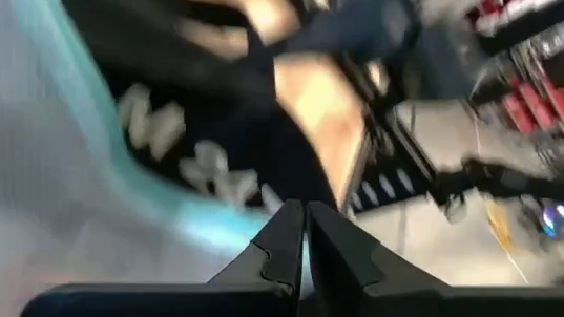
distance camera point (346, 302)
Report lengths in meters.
0.067 meters
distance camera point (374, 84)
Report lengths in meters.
0.698 meters
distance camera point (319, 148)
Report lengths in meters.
0.492 meters
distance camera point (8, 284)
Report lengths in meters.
0.171 meters
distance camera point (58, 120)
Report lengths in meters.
0.277 meters
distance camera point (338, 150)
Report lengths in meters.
0.529 meters
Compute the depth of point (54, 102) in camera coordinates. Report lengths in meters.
0.277 meters
